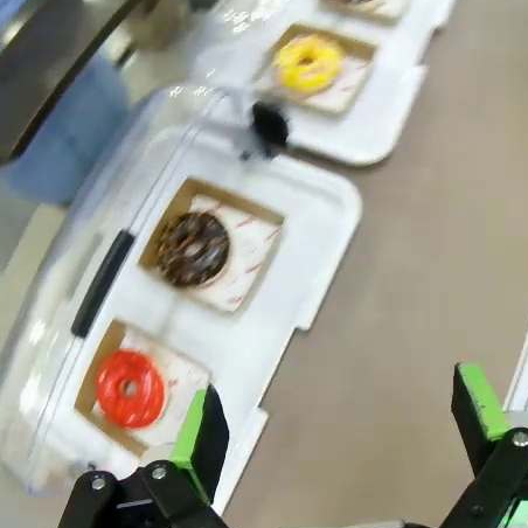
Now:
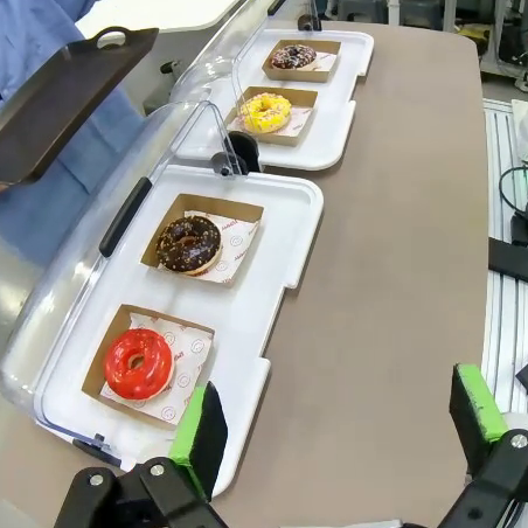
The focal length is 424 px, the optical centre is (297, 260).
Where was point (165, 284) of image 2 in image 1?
[162, 296]
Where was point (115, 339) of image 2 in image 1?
[107, 355]
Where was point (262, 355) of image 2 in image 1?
[260, 404]
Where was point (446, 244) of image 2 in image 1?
[492, 296]
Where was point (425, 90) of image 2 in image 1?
[510, 63]
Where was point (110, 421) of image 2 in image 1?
[102, 444]
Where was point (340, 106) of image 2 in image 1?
[403, 70]
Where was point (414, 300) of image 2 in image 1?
[438, 361]
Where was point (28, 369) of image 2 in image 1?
[13, 446]
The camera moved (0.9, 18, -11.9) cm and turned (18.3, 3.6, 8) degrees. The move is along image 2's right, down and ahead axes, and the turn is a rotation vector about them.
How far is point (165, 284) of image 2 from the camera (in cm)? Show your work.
In image 1: (162, 296)
Lens distortion: small
Without the rotation = (162, 296) rotated by (-18.3, -3.6, -8) degrees = (135, 467)
Shift in y = 467 - 284 = 183 px
Pixels from centre = 467 - 260 = 207 px
Depth = (focal length * move down - pixels from centre * move ahead) / shift = (424 * 18 - 207 * (-11.9)) / 183 = (7632 - (-2463.3)) / 183 = 10095.3 / 183 = 55.2 cm
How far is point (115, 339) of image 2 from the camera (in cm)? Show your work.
In image 1: (107, 355)
Lens distortion: too large to triangulate
Estimated depth: about 49.2 cm
